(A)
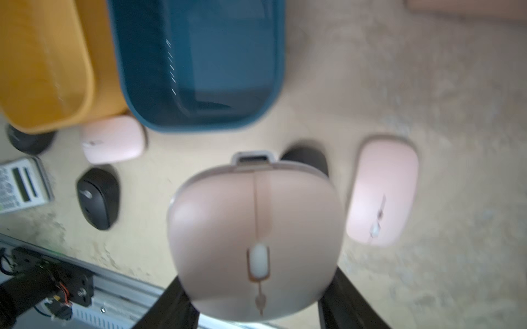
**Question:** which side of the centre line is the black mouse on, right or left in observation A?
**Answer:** Left

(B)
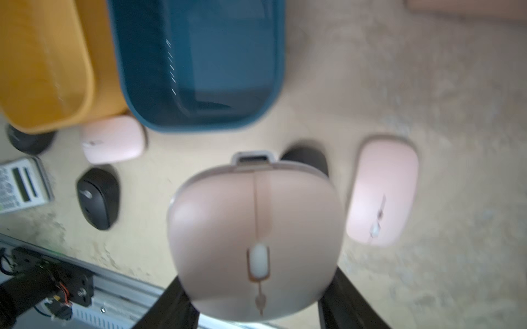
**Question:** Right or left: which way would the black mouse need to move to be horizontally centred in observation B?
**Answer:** Right

